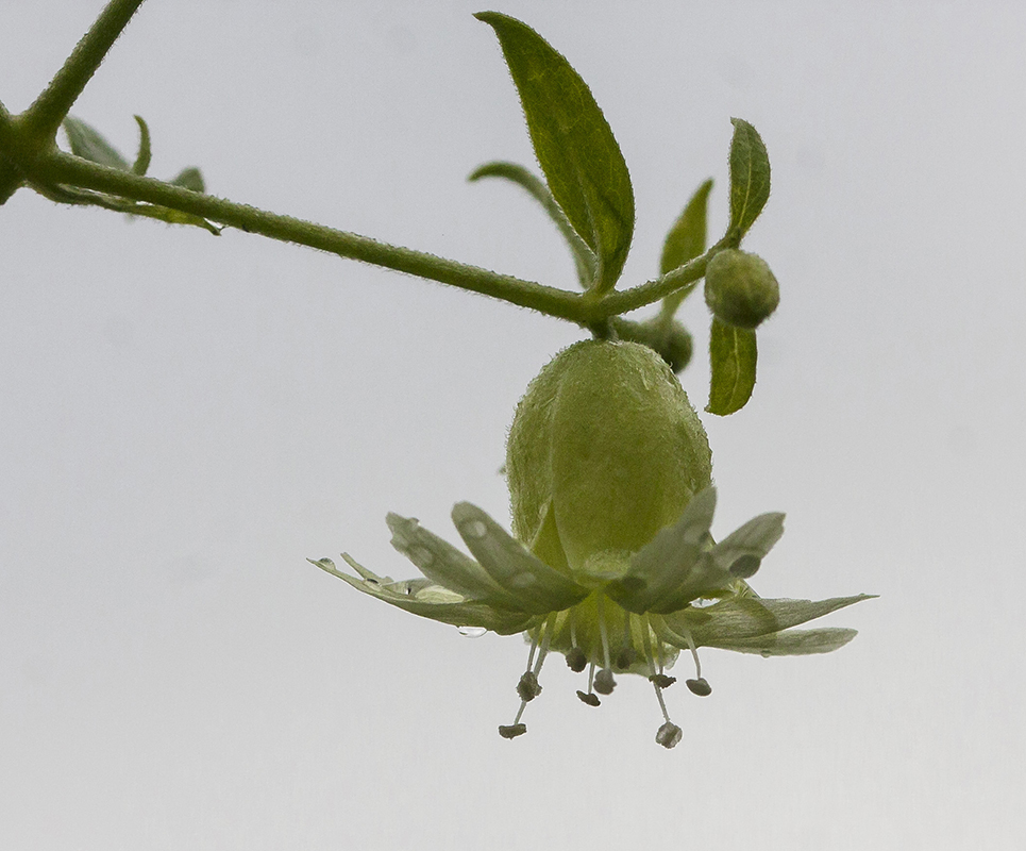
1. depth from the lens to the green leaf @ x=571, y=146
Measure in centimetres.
7.8
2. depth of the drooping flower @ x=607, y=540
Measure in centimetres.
8.2
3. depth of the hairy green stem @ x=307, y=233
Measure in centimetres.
7.7
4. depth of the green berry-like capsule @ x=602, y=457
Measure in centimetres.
8.3
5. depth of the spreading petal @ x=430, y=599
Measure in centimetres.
8.6
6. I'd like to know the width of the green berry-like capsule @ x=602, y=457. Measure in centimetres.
0.9
